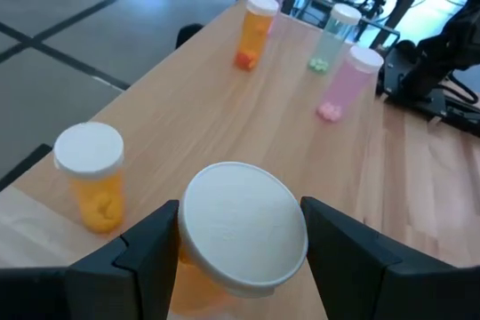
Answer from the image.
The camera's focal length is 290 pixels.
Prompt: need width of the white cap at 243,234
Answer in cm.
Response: 4.4 cm.

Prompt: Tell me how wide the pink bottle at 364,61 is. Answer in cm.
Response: 2.5 cm.

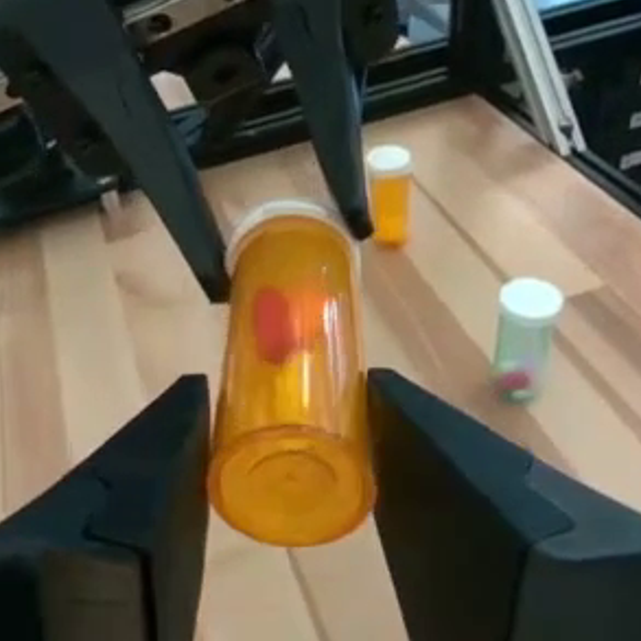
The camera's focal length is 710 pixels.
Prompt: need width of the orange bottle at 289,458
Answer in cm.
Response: 2.0 cm.

